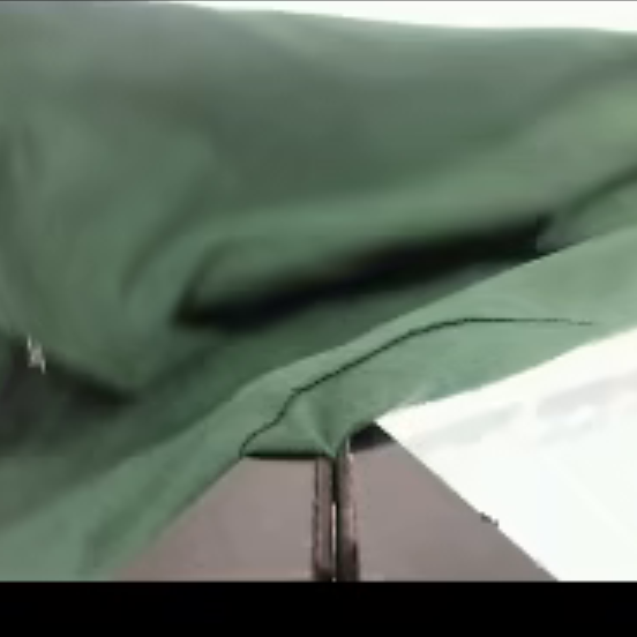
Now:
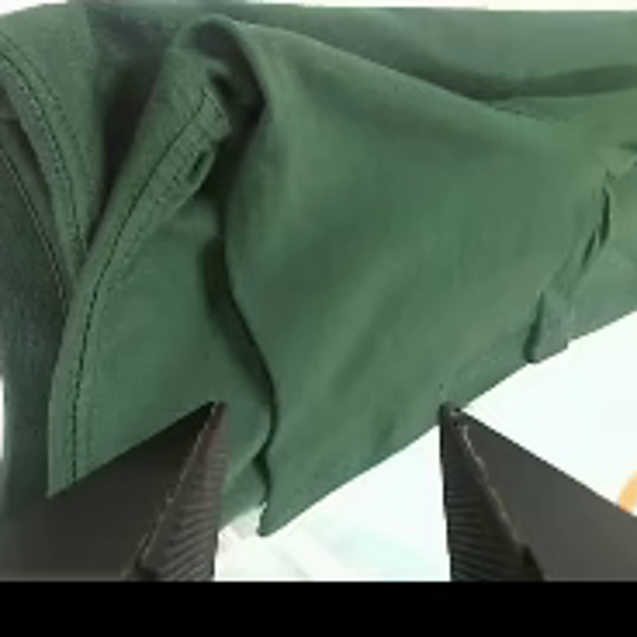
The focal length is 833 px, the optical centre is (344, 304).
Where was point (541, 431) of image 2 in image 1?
[524, 477]
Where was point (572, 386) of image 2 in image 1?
[554, 429]
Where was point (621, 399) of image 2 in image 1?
[623, 453]
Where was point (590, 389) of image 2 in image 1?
[579, 436]
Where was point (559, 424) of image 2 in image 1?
[545, 472]
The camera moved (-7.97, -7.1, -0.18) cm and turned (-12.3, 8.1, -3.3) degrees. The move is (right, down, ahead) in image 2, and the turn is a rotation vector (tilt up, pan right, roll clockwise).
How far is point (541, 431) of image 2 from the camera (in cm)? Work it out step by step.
Same point in image 1: (524, 477)
Lens distortion: small
Without the rotation = (524, 477) rotated by (12.3, -8.1, 3.3) degrees = (396, 300)
Disparity in x = 396 - 541 = -145 px
Pixels from centre = 396 - 344 = 52 px
Depth = (focal length * move right - pixels from centre * move ahead) / disparity = (833 * (-7.97) - 52 * (-0.18)) / (-145) = (-6639.01 - (-9.36)) / (-145) = -6629.65 / (-145) = 45.7 cm
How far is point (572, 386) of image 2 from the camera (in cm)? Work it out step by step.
Same point in image 1: (554, 429)
Lens distortion: small
Without the rotation = (554, 429) rotated by (12.3, -8.1, 3.3) degrees = (428, 256)
Disparity in x = 428 - 572 = -144 px
Pixels from centre = 428 - 344 = 84 px
Depth = (focal length * move right - pixels from centre * move ahead) / disparity = (833 * (-7.97) - 84 * (-0.18)) / (-144) = (-6639.01 - (-15.12)) / (-144) = -6623.89 / (-144) = 46.0 cm
